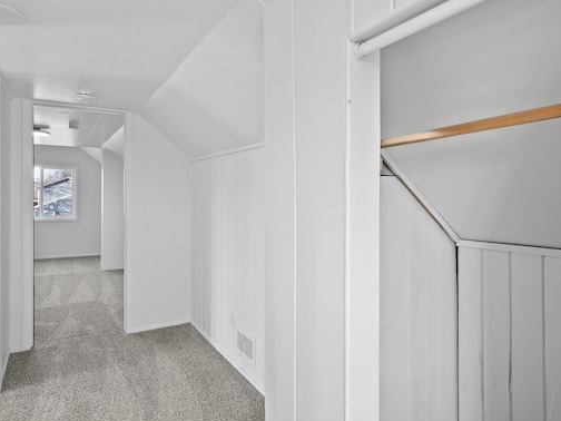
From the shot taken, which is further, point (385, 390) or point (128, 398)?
point (128, 398)

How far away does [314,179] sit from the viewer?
124 cm

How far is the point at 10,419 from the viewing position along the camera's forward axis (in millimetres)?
2136

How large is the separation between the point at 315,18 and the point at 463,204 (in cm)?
104

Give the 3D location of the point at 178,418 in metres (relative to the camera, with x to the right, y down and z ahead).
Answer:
(-0.59, 1.20, 2.16)

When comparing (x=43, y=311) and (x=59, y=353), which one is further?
(x=43, y=311)

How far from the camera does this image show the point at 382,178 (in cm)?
172

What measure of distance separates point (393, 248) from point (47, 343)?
3126mm

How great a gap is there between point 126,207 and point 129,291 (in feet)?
2.62

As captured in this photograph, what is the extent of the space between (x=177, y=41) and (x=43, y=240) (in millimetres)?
6849

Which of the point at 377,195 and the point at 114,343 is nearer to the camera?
the point at 377,195

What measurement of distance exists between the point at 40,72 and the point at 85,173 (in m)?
5.77

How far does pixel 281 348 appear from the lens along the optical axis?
4.71 feet

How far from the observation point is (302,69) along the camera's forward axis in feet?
4.20

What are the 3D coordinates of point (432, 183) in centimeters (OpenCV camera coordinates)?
(67, -12, 169)

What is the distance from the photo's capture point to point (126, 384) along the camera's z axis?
2541mm

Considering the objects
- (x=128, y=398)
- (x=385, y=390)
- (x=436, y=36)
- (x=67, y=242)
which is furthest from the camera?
(x=67, y=242)

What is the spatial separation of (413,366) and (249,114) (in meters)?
1.62

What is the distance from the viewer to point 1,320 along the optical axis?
2536 mm

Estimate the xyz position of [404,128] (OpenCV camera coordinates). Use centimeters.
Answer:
(48, -32, 149)

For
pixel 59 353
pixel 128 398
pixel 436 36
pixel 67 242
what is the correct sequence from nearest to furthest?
pixel 436 36 < pixel 128 398 < pixel 59 353 < pixel 67 242

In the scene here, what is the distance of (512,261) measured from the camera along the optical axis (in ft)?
5.82

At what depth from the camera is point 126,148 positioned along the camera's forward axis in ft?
11.6
